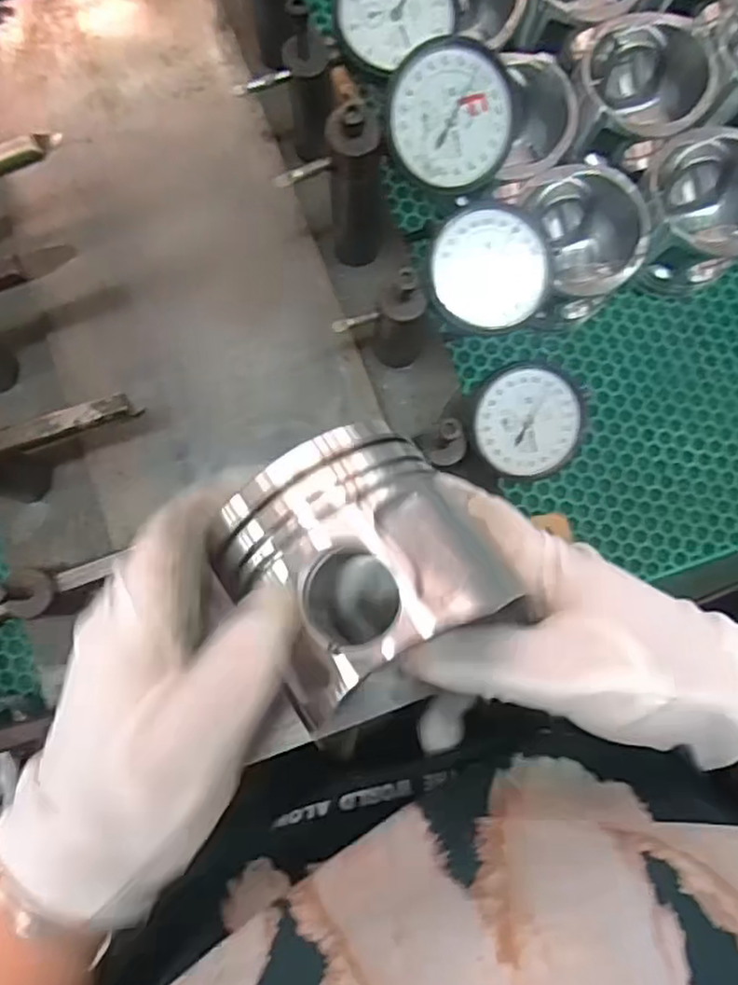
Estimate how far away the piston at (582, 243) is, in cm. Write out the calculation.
Opposite edges: (585, 162), (585, 320)
Actual span ≈ 10.4 cm
Apparent span = 320 − 162 = 158 px
Focal length ≈ 680 px
Distance from the camera = focal length × actual span / apparent span = 680 × 10.4 / 158 = 44.8 cm
